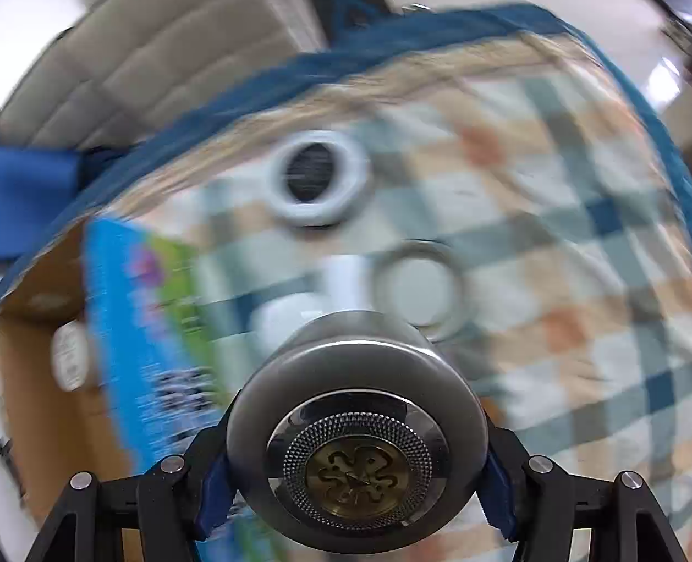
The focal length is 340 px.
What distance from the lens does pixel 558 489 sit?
0.056m

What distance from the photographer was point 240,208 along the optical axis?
27.5cm

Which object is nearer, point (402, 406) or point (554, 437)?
point (402, 406)

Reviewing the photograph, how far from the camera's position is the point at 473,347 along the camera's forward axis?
0.218m

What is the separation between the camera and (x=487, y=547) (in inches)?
7.36

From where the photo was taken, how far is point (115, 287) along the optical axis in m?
0.170

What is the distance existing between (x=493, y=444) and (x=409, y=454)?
0.026 meters

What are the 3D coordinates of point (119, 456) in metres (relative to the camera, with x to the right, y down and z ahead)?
(-0.259, 0.191, 0.279)

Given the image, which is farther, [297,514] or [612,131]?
[612,131]

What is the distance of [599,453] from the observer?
17.7 cm

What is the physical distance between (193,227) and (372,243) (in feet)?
0.534

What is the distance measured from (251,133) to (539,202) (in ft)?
0.807

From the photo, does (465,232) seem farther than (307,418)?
Yes

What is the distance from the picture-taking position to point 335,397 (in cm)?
7.7

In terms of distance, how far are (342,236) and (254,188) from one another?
0.300 feet

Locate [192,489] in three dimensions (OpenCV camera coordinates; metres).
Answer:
(-0.037, 0.049, 0.063)

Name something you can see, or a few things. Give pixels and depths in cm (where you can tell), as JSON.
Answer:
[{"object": "blue mat", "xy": [0, 204]}, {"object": "steel flask", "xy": [358, 429], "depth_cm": 7.6}, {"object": "grey sofa", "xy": [149, 50]}, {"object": "round metal lid", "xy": [418, 289], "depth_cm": 21.3}, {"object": "box", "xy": [61, 402]}, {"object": "plaid bedding", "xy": [550, 275], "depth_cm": 20.9}]

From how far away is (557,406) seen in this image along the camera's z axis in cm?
19.5
